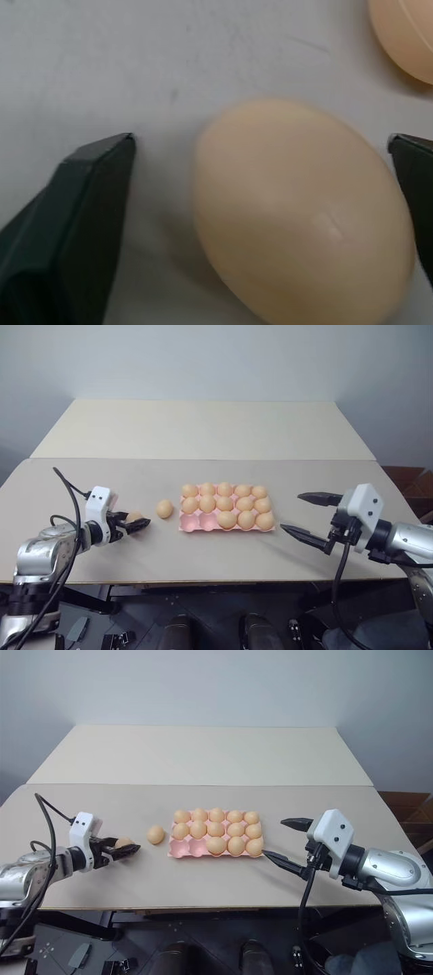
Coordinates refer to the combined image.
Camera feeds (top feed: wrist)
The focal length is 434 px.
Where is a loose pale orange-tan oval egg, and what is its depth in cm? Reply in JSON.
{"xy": [303, 217], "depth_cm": 7.3}
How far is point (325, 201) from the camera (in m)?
0.07
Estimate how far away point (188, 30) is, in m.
0.12
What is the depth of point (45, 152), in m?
0.10
